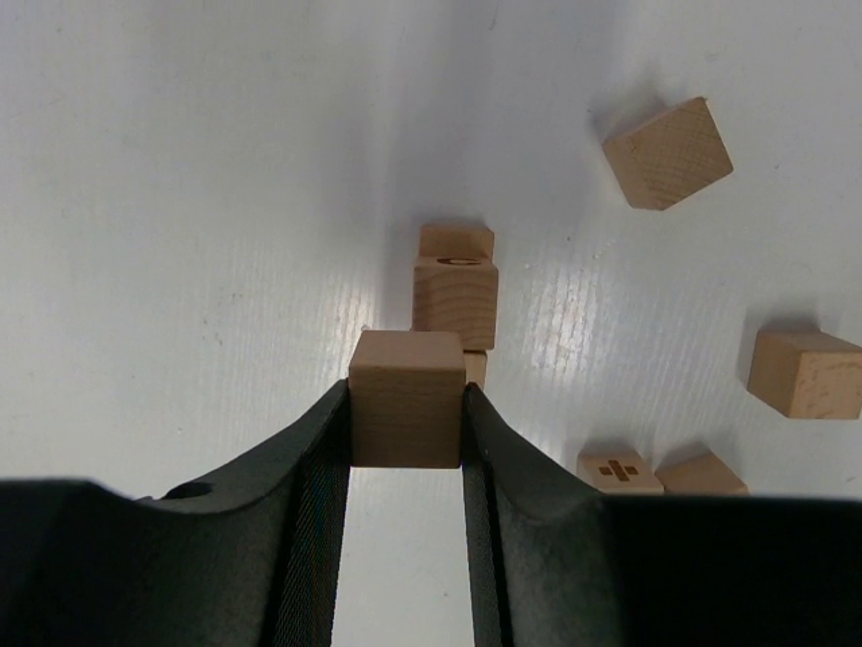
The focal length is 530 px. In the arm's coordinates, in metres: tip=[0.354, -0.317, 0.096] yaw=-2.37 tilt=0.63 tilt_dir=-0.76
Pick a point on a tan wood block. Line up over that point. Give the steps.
Tan wood block: pixel (406, 401)
Going straight down, the gripper lands at: (408, 389)
Error right in the picture ≈ 0.001 m
Error up in the picture ≈ 0.001 m
Picture right, in the arm's axes = (cos(yaw), sin(yaw)) = (cos(-2.37), sin(-2.37)) = (-0.717, -0.697)
Picture up, in the arm's axes = (-sin(yaw), cos(yaw)) = (0.697, -0.717)
Move = error right · picture right + error up · picture up = 0.001 · (-0.717, -0.697) + 0.001 · (0.697, -0.717) = (0.000, -0.001) m
Target = tip + move = (0.354, -0.317) + (0.000, -0.001) = (0.354, -0.318) m
Distance to move = √(0.000² + (-0.001)²) = 0.001 m
Lined up already (within 0.02 m)? 0.001 < 0.02, so yes
